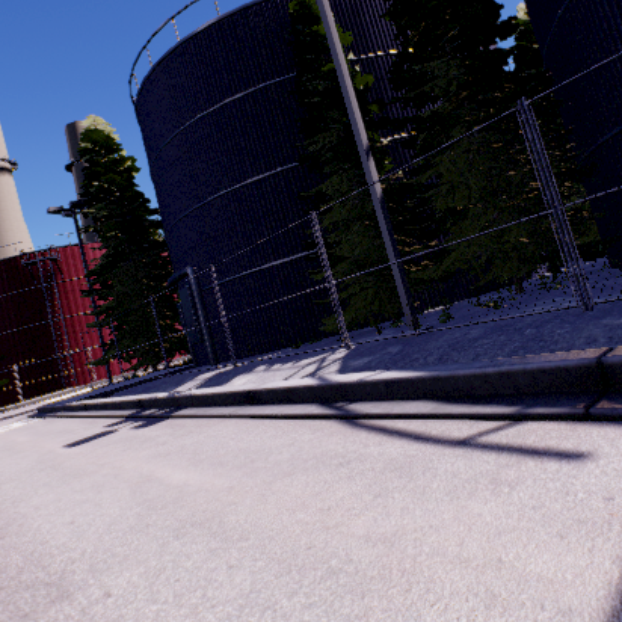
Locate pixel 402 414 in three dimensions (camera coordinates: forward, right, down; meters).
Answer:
(4.34, 0.82, 0.88)

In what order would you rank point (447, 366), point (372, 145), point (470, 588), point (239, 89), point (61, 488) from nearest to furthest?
point (470, 588) < point (447, 366) < point (61, 488) < point (372, 145) < point (239, 89)

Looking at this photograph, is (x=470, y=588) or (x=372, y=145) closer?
(x=470, y=588)

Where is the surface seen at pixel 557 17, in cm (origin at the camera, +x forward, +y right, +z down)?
(990, 567, -675)

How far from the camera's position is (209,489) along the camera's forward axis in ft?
13.4

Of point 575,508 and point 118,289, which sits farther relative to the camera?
point 118,289

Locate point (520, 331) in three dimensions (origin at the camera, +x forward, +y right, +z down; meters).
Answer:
(6.56, 2.92, 0.26)

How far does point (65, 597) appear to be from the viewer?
296cm

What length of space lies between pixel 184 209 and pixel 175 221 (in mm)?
969

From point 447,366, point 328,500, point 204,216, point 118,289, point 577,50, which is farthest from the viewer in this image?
point 118,289

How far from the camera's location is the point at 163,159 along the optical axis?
20.0 metres

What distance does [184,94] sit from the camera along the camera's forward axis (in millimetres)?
18191

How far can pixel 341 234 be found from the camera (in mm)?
13399

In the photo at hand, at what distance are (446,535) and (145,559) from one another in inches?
71.7

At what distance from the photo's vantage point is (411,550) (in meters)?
2.26

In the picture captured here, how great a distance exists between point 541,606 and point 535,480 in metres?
0.93

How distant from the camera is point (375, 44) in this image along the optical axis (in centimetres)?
1608

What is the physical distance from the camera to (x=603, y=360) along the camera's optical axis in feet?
10.6

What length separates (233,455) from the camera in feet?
16.2

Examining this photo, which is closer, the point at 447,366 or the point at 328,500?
the point at 328,500

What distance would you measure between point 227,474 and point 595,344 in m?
3.82

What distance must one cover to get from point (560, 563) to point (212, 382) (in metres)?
12.9

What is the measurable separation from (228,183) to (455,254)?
9.36m
